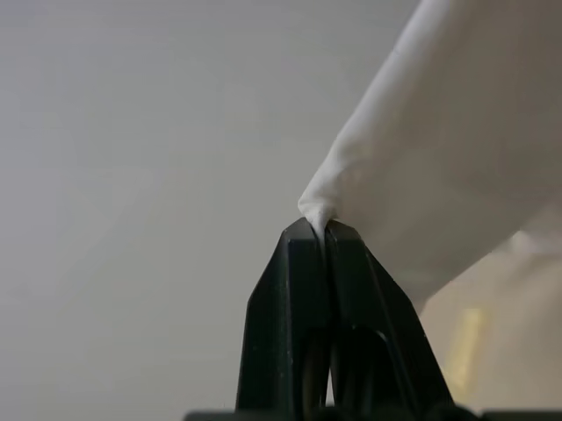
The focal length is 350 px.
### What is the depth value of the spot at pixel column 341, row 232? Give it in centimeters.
7.9 centimeters

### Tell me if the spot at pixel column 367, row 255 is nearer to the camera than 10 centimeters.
yep

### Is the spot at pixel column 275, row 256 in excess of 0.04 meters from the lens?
yep

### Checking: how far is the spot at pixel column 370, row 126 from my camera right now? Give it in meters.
0.083 meters

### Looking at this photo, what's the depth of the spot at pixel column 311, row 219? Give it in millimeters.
85 millimeters

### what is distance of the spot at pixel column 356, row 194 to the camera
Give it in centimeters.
8.9 centimeters

